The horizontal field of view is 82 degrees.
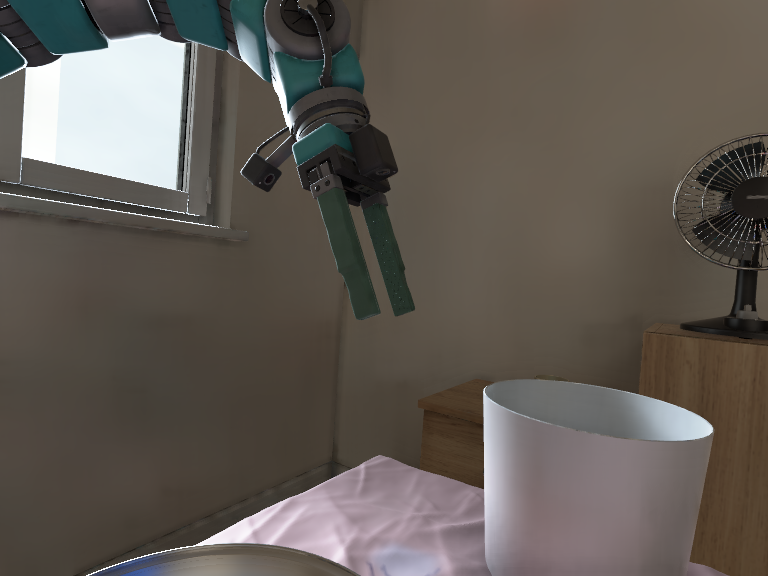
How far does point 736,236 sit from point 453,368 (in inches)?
34.57

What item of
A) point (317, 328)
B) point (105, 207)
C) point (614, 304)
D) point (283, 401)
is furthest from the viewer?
point (317, 328)

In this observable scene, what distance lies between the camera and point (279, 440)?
157.2cm

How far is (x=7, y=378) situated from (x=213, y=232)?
561 millimetres

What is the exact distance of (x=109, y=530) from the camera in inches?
43.91

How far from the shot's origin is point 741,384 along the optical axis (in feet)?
2.41

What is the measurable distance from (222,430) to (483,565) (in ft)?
4.22

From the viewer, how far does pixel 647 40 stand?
1208 millimetres

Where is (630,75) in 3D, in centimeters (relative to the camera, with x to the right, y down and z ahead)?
(69.2, -59.6, 122.9)

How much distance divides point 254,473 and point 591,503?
1494 mm

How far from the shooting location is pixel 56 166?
102.3 cm

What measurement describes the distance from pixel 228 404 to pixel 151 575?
1.29 m

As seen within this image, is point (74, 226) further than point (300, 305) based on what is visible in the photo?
No

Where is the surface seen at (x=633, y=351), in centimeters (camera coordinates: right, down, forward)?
(68.8, 17.5, 120.8)

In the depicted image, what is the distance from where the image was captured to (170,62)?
2.91 m

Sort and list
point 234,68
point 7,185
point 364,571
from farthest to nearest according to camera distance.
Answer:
point 234,68, point 7,185, point 364,571

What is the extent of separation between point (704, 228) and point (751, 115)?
1.434 feet

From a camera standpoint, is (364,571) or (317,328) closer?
(364,571)

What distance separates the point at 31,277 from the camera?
37.31 inches

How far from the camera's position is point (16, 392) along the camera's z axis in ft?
3.08

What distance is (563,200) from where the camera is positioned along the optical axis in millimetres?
1323

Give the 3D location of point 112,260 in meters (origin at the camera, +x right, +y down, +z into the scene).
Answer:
(-0.668, -0.068, 1.078)

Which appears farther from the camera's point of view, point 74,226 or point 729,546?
point 74,226
